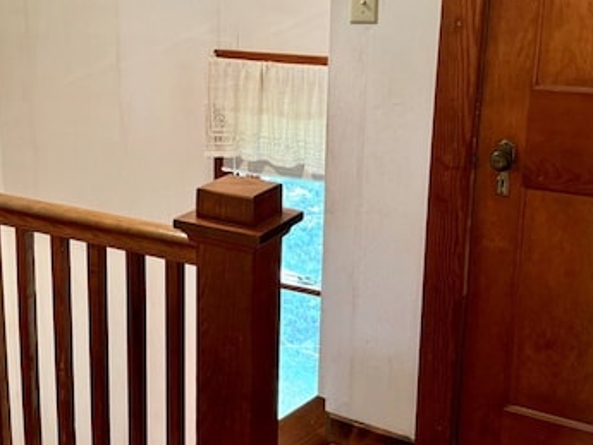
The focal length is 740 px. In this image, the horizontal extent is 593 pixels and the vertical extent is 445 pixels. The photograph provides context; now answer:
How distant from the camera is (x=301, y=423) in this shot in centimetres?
214

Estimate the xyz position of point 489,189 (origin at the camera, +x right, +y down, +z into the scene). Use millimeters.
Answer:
(456, -80, 1798)

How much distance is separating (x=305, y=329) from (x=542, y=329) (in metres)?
1.50

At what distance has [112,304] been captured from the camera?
11.6 feet

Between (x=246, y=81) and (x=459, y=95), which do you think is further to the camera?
(x=246, y=81)

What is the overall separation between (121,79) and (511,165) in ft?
6.46

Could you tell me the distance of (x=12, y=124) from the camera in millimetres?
3515

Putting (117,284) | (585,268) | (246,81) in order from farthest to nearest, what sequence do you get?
(117,284) > (246,81) > (585,268)

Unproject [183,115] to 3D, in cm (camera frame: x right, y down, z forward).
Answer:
(-48, -45, 309)

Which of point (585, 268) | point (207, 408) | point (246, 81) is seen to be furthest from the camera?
point (246, 81)

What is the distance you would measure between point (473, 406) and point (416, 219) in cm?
50

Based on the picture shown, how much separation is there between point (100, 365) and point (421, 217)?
84 centimetres

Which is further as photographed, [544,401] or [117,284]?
[117,284]

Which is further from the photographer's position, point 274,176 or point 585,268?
point 274,176

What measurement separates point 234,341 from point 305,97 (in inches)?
62.5

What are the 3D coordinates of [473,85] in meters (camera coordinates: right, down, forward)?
(0.41, -0.32, 1.73)

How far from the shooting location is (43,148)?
349 cm

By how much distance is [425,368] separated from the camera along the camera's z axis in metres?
1.94

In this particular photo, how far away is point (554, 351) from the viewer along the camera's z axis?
1.84m

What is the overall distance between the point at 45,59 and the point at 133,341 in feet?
7.14

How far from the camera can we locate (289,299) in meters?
3.21

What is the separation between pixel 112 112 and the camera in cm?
326

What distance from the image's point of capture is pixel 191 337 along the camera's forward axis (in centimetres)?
324
